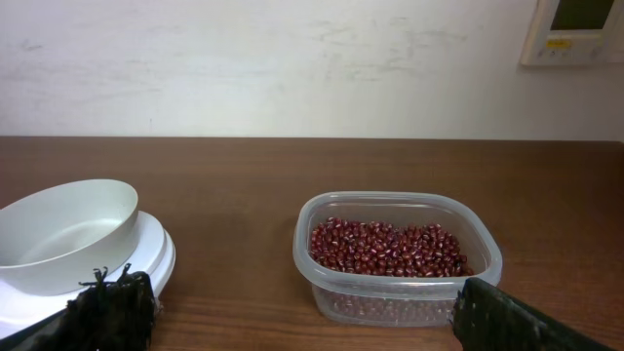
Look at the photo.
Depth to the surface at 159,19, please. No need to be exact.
54 cm.
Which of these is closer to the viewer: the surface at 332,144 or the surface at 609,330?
The surface at 609,330.
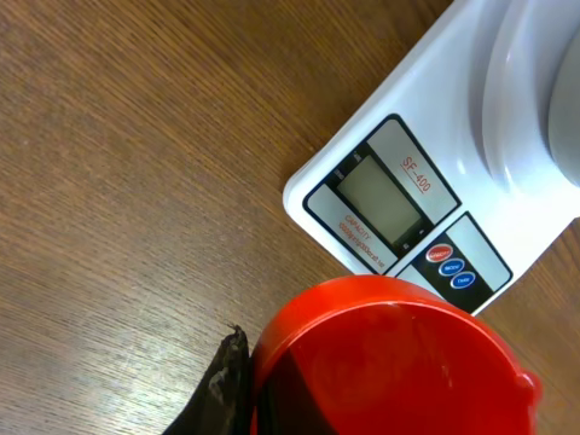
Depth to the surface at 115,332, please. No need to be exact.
17 cm.
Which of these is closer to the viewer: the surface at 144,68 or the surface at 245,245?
The surface at 144,68.
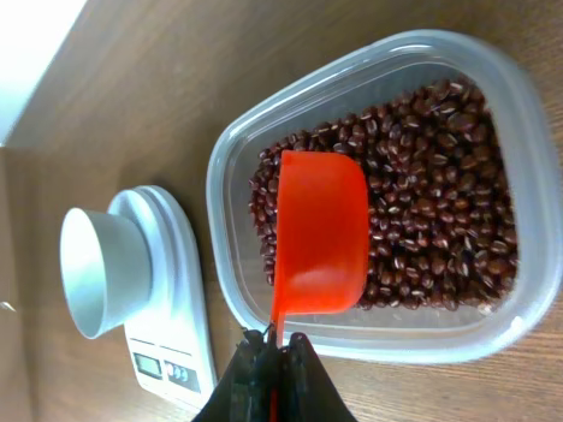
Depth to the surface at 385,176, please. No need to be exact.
18 cm.
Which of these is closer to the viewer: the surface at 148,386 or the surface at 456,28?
The surface at 456,28.
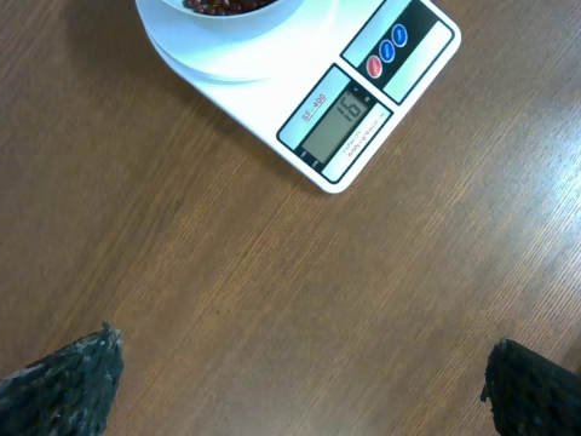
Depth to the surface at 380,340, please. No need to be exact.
29 cm.
